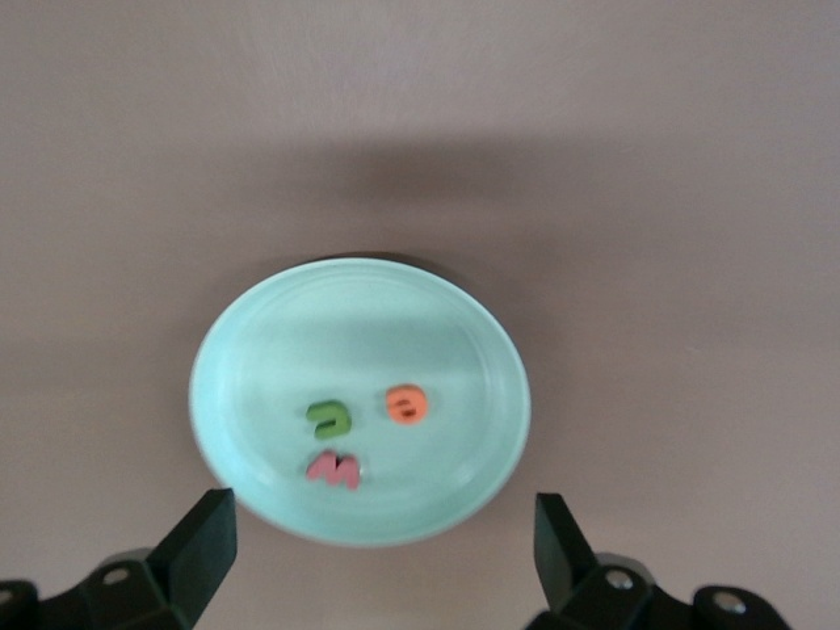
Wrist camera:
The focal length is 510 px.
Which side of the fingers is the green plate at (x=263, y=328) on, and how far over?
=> Left: 8.1 cm.
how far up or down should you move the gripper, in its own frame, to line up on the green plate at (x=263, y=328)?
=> Up: 3.7 cm.
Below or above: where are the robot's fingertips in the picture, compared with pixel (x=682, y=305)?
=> Below.
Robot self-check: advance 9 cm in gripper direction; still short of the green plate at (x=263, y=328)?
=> Yes.
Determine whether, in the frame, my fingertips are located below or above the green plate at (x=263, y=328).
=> Below.
